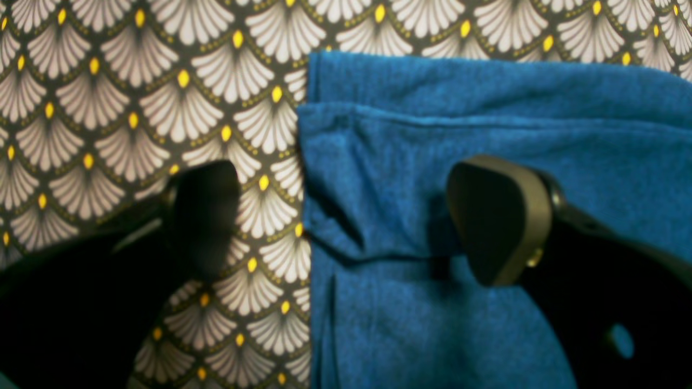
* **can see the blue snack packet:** 0
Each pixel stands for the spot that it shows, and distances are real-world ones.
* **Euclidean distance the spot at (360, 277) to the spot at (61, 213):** 13.8 cm
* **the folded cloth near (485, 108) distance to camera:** 13.0 cm
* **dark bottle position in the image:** no dark bottle visible
